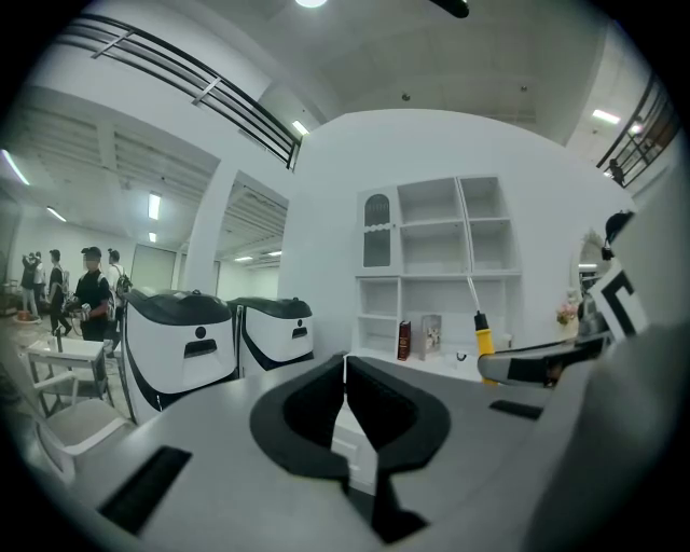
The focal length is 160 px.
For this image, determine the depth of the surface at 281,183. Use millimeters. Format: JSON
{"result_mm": 1983}
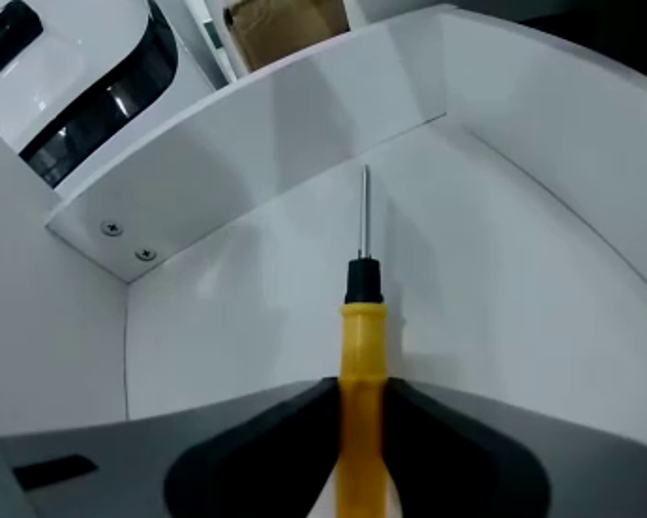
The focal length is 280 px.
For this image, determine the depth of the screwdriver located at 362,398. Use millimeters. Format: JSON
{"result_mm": 104}
